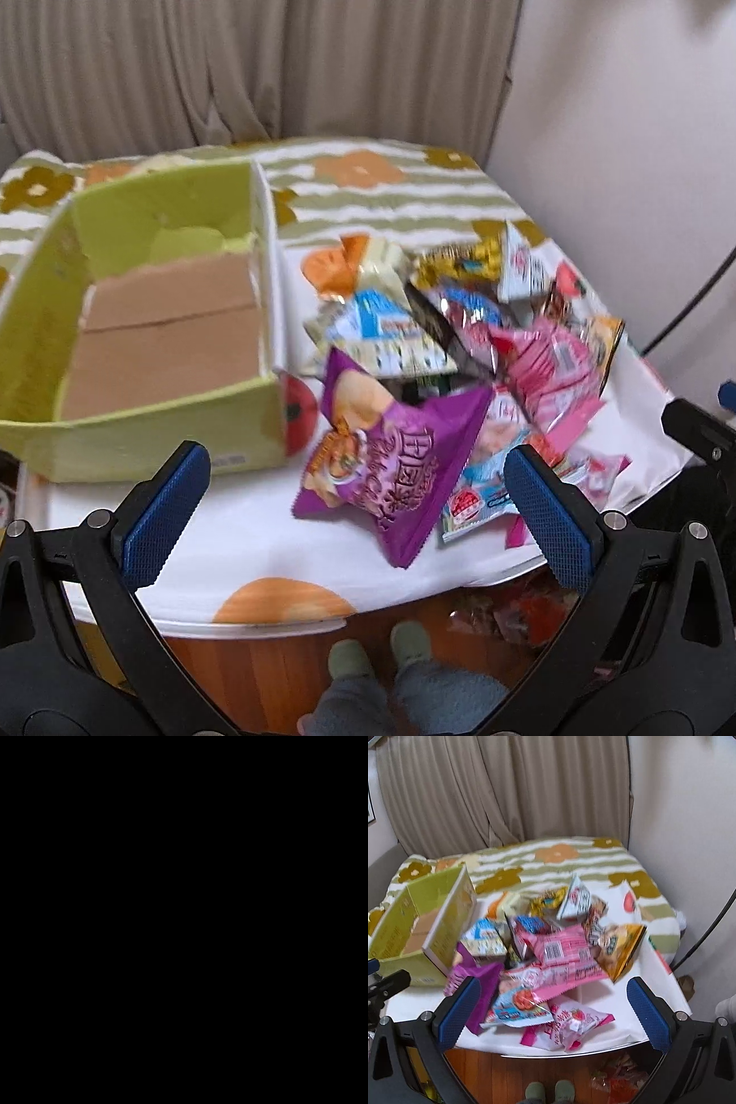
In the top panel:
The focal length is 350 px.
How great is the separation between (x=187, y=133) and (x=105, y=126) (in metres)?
0.375

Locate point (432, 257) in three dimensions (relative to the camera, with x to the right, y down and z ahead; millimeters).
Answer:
(73, -122, 370)

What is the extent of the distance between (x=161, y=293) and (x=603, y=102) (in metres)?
1.145

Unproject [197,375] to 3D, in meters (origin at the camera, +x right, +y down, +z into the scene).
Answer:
(-0.148, 0.008, 0.281)

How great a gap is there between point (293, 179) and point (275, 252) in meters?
0.839

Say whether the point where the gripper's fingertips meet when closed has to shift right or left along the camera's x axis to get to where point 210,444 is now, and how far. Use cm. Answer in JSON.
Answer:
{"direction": "left", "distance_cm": 9.2}

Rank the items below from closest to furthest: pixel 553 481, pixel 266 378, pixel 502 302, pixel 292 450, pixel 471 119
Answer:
1. pixel 553 481
2. pixel 266 378
3. pixel 292 450
4. pixel 502 302
5. pixel 471 119

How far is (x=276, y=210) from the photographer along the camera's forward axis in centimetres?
78.6

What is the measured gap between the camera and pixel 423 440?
0.601ft

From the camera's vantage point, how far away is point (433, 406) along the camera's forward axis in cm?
19.9

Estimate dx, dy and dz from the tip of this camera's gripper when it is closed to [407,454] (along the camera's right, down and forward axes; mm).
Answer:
(24, 18, 50)

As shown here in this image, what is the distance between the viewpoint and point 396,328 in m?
0.254

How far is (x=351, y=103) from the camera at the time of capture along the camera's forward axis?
3.369ft

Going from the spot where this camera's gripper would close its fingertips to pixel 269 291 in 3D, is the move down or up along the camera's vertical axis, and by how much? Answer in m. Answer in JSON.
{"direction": "up", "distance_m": 0.077}

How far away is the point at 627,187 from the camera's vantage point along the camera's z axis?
24.76 inches

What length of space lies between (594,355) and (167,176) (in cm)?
48.6

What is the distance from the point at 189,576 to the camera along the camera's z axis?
7.47 inches

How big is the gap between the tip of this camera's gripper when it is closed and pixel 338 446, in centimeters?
7.2

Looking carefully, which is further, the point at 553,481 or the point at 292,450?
the point at 292,450

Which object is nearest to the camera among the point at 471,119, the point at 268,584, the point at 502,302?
the point at 268,584

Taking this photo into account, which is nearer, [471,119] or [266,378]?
[266,378]

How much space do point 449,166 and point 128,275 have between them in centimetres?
109.8

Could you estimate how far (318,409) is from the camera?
0.283m

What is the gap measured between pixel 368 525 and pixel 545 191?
118.0 cm

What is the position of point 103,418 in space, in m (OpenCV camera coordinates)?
(-0.138, 0.028, 0.143)

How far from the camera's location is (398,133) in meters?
1.178
